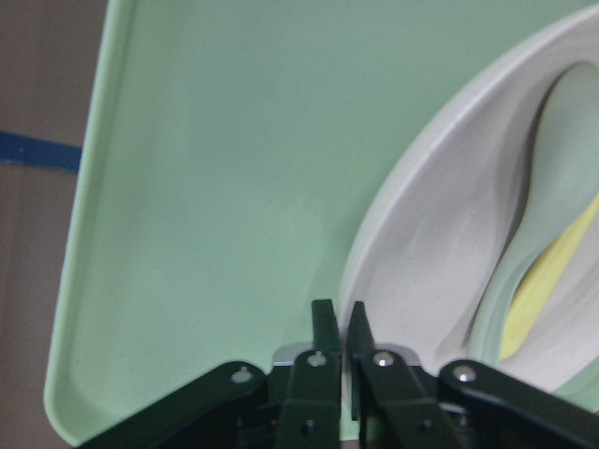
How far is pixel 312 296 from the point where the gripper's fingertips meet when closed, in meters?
0.05

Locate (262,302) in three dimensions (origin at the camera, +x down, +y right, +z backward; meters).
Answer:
(0.036, -0.020, -0.196)

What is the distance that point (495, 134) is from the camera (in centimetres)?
13.7

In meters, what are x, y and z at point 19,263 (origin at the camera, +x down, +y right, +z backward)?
(0.014, -0.100, -0.152)

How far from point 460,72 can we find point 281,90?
79mm

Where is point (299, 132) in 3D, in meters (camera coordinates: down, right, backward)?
(-0.036, -0.003, -0.172)

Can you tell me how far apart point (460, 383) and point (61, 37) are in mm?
149

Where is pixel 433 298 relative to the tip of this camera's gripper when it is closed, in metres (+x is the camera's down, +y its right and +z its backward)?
(-0.009, 0.038, -0.011)

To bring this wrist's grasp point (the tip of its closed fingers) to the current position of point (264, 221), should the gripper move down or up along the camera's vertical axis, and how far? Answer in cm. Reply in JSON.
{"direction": "up", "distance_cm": 3.9}

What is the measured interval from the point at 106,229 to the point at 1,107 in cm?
5.1

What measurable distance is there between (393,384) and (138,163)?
11.3 cm

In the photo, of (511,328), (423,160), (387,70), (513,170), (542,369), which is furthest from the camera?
(542,369)

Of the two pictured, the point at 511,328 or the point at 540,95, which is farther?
the point at 511,328

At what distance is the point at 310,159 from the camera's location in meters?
0.18

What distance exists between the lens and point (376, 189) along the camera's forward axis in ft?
0.64

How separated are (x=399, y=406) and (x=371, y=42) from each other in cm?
13.4

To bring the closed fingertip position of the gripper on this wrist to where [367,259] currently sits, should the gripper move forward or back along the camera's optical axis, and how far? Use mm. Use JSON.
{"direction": "back", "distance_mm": 21}

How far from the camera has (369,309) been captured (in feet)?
0.52

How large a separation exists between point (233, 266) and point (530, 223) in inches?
4.58

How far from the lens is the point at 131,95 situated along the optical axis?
146 millimetres

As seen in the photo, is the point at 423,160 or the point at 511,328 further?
the point at 511,328

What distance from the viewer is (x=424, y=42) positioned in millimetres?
176

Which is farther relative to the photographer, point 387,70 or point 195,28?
point 387,70

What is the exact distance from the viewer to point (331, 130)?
0.577 ft

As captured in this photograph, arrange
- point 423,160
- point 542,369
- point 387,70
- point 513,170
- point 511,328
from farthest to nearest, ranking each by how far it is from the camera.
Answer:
1. point 542,369
2. point 511,328
3. point 387,70
4. point 513,170
5. point 423,160

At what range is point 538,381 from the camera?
231 millimetres

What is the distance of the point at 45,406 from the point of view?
176 mm
